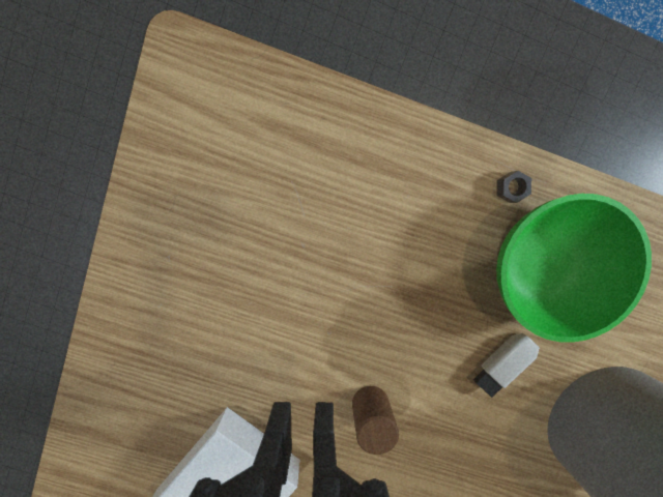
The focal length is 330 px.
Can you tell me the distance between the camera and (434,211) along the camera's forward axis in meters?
0.20

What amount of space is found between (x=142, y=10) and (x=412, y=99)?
15.8 cm

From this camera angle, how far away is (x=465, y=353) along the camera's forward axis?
8.42 inches

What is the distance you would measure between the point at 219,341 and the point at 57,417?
11.9cm

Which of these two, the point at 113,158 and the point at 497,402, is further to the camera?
the point at 497,402

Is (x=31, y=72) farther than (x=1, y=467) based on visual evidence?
No

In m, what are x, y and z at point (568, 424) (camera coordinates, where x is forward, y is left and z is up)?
(0.206, -0.149, -0.110)

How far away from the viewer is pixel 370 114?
191mm

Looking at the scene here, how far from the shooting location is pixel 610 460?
17.6 centimetres

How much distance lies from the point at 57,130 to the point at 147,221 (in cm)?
7.0

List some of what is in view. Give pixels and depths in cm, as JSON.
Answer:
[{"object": "plug", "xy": [507, 363], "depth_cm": 20.4}, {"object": "box", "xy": [222, 458], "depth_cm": 19.6}, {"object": "cylinder", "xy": [374, 420], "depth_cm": 18.4}, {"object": "nut", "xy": [521, 191], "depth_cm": 19.5}, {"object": "bowl", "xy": [574, 267], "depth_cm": 20.3}]

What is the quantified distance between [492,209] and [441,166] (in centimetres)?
4.1

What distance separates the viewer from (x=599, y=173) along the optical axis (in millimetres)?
199

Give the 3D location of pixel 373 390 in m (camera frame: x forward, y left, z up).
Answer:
(0.209, -0.027, -0.091)

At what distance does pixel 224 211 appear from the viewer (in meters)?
0.20

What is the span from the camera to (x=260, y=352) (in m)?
0.21

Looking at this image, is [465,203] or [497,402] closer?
[465,203]

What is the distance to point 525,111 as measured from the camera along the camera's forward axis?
0.19m
